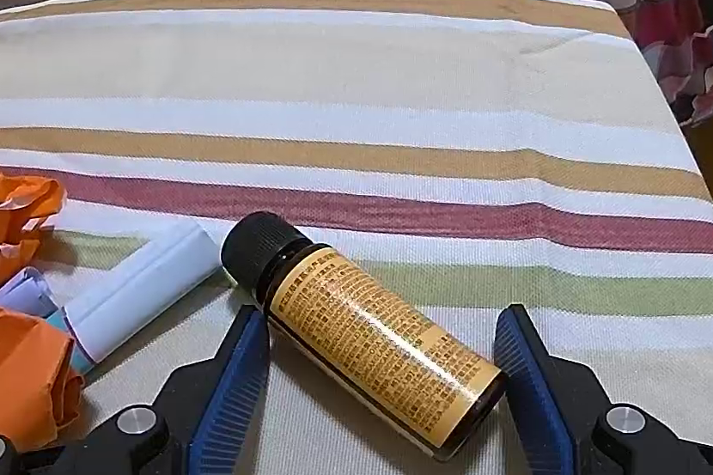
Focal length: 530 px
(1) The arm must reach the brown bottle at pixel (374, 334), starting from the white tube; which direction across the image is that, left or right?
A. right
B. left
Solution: A
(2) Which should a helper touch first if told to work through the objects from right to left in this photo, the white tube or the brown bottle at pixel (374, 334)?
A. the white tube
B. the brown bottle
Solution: B
